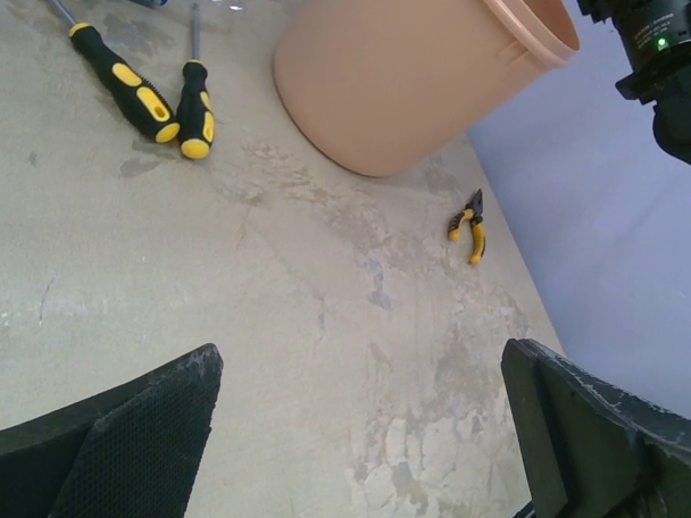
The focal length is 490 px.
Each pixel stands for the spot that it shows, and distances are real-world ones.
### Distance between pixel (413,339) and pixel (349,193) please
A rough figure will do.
Approx. 17 cm.

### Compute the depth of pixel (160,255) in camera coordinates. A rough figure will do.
Approx. 36 cm.

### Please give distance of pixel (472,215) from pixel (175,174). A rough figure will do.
Approx. 40 cm.

